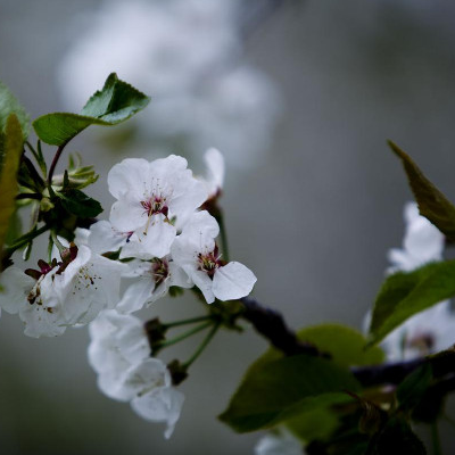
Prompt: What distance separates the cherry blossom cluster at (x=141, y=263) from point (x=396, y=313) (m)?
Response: 0.09 m.

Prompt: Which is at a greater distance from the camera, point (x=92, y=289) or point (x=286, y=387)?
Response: Point (x=286, y=387).

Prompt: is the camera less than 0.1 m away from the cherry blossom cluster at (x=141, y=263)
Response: No.

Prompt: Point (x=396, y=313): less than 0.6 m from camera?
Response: Yes.

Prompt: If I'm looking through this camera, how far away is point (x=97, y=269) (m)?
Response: 0.27 m.

